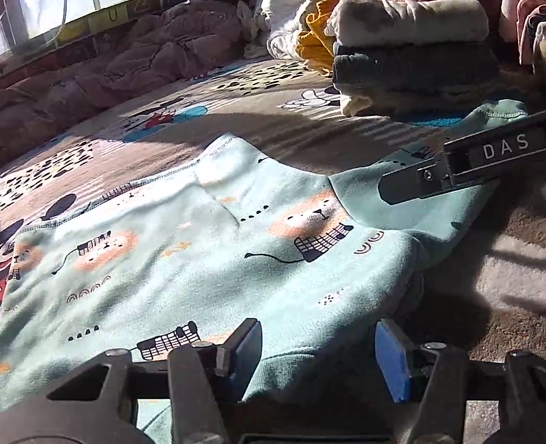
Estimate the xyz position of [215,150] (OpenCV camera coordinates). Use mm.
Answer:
(-71, -87, 469)

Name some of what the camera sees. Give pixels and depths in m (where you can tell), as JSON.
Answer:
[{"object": "Mickey Mouse blanket", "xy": [71, 162]}, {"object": "pink quilt", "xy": [118, 67], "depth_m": 1.395}]

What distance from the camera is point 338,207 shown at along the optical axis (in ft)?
0.950

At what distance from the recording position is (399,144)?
1.298ft

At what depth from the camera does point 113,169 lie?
1.864 ft

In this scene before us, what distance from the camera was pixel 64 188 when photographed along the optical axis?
57.5 cm

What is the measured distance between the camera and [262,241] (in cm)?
28.3

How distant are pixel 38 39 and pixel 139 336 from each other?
171.4 centimetres

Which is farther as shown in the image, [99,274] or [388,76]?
[388,76]

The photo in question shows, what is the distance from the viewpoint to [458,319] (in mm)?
192

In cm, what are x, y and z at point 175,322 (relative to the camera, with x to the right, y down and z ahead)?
(-6.2, 6.2, 23.5)

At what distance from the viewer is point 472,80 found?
0.439 meters

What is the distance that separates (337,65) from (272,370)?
1.376 ft

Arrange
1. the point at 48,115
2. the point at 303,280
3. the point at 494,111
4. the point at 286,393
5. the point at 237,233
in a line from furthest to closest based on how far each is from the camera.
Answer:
the point at 48,115 → the point at 494,111 → the point at 237,233 → the point at 303,280 → the point at 286,393

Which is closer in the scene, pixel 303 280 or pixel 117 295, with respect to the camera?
pixel 303 280

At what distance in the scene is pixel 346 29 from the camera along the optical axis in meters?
0.464

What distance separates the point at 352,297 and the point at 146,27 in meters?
1.695

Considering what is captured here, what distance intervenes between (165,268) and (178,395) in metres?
0.221
